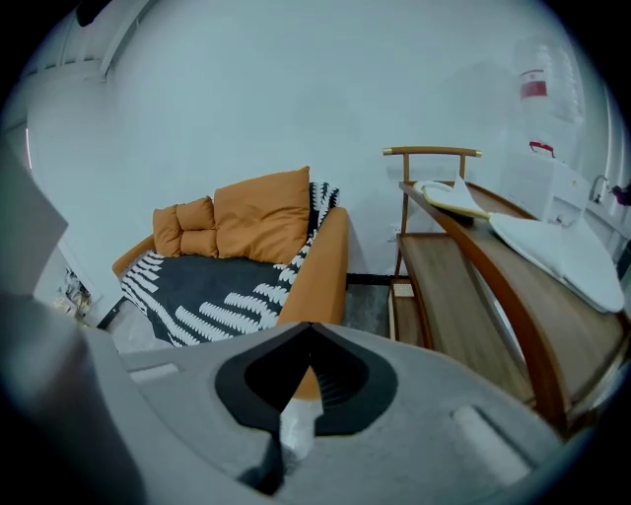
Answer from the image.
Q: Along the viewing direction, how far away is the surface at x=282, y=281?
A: 15.0 inches, roughly.
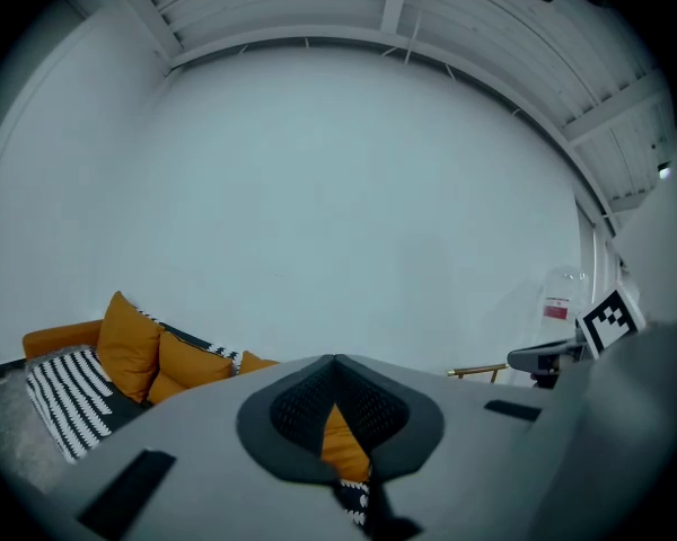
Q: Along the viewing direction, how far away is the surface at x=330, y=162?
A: 25.6 inches, roughly.
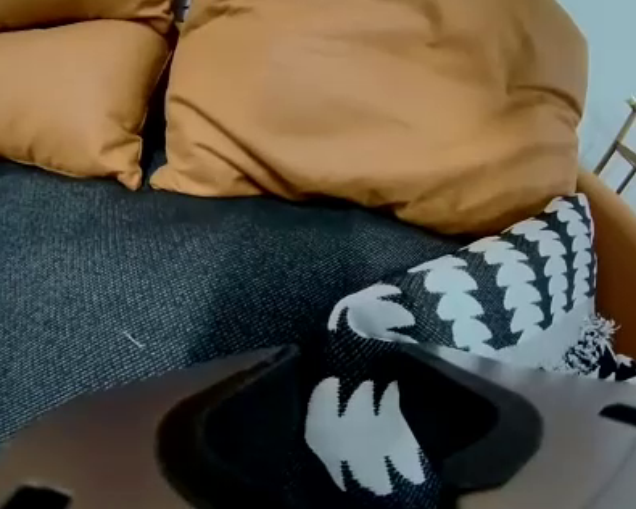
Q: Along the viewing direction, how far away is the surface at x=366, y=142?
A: 6.9 inches, roughly.
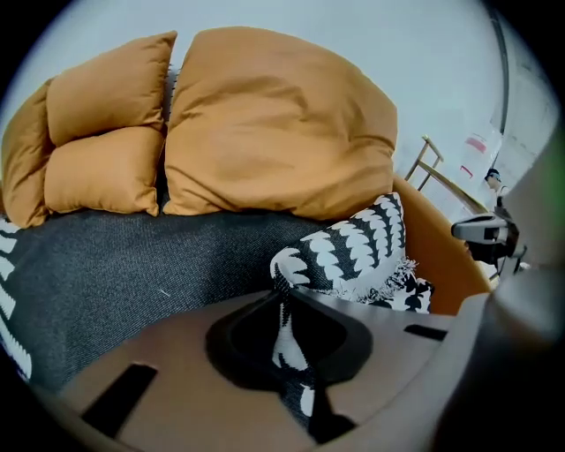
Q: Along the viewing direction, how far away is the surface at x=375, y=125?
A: 8.0 inches, roughly.
